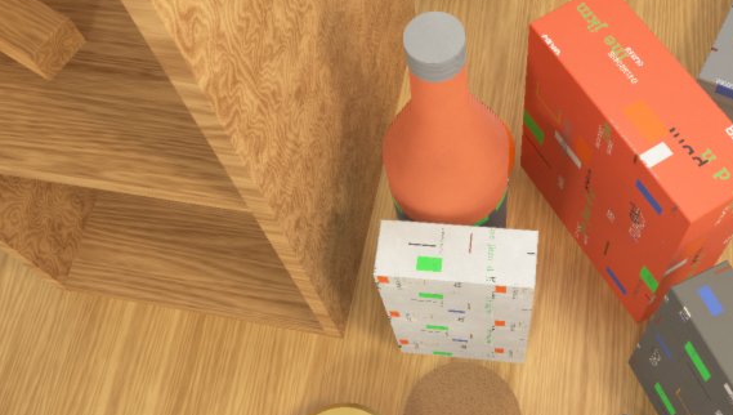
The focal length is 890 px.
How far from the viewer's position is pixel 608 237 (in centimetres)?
61.4

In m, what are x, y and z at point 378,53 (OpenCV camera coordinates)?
(0.009, -0.114, 0.655)

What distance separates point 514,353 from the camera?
2.076 feet

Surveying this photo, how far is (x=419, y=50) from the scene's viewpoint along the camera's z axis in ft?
1.39

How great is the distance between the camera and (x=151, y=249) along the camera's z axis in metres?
0.72

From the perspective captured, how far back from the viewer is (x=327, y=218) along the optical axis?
0.58m

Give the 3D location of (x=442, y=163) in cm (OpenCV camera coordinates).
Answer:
(4.2, -2.5, 49.1)

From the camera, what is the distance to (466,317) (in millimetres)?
567

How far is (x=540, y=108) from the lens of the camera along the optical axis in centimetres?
60.6

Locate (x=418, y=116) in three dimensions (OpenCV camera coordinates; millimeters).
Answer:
(28, -49, 475)

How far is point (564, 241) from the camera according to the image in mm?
691

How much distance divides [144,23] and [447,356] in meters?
0.42

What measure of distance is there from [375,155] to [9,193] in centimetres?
26.8

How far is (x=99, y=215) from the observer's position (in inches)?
29.13
